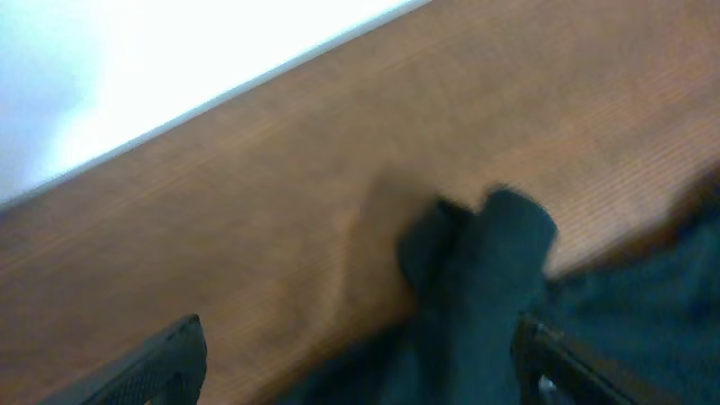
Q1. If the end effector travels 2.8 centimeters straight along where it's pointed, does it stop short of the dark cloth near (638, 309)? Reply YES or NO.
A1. YES.

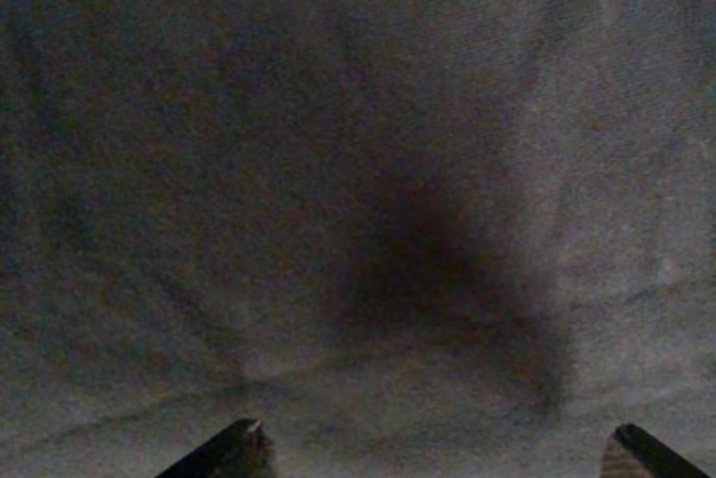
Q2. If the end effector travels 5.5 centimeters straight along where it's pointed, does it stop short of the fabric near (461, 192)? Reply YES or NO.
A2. NO.

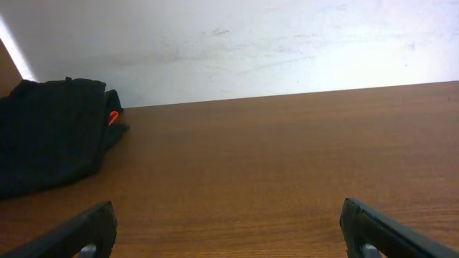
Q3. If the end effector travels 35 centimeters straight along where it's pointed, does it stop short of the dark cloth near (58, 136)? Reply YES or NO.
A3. NO.

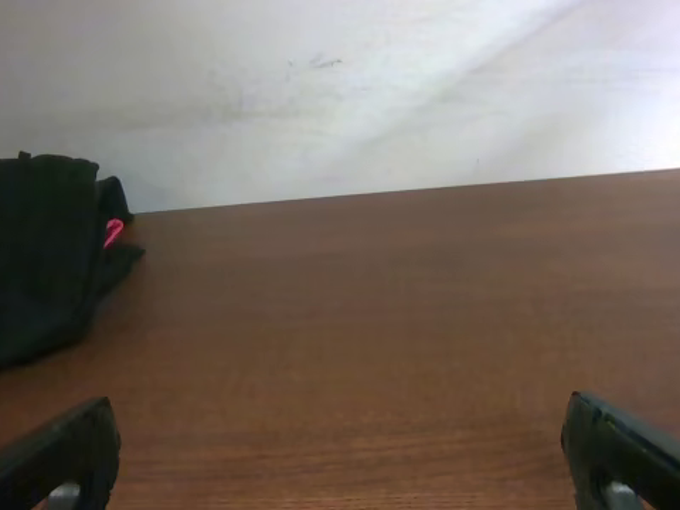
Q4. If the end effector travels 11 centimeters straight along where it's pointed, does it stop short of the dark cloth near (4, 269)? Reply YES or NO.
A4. YES.

